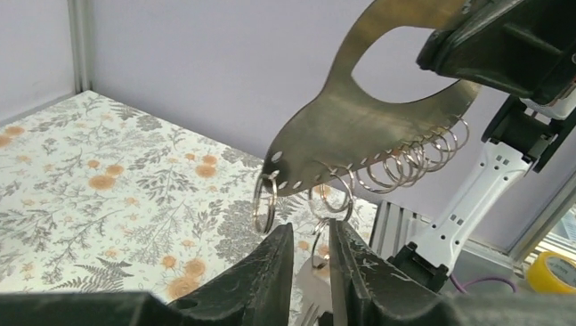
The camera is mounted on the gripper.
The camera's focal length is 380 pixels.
How far is the spot at pixel x=554, y=202 from where the picture was taken?
I'd estimate 66.9 centimetres.
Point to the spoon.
No spoon in view, so I can't say.
How far back from the lens is the spot at pixel x=239, y=122?
That's 84.6 centimetres.
How far does the yellow tape roll at x=557, y=272 lie from the point of view of this shot?
Close to 67.6 centimetres.
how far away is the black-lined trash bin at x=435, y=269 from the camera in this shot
I can't tell, because I don't see any black-lined trash bin.
Locate the thin metal plate and estimate the distance from the camera (centimetres).
x=355, y=115, 13.4 centimetres
